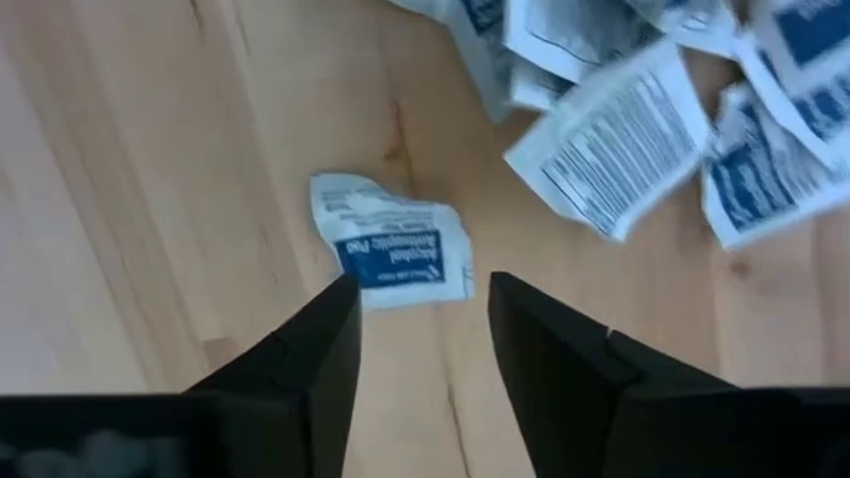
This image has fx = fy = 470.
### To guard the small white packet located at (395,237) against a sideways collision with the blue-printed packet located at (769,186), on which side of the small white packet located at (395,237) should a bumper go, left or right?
right

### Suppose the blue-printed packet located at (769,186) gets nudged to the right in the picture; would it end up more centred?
no

